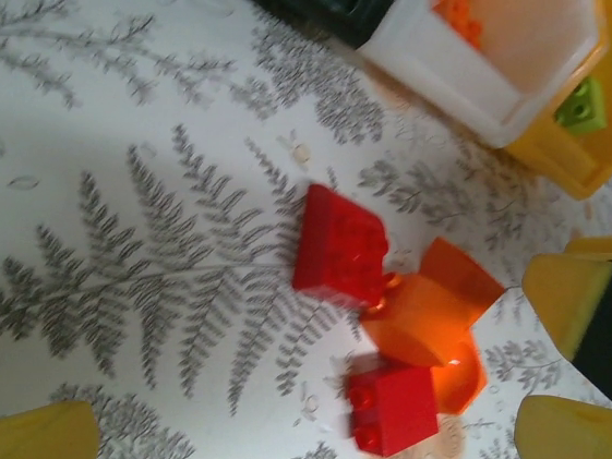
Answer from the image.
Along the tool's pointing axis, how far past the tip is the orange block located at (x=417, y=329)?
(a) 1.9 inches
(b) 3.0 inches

(b)

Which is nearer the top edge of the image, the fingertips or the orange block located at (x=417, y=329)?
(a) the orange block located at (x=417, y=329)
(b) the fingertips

(a)

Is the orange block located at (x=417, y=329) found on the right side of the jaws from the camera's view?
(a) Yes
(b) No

(a)

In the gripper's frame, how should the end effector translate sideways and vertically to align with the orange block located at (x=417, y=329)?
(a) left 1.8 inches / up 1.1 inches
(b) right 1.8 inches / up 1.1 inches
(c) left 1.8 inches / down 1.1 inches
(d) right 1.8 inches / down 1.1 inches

(d)

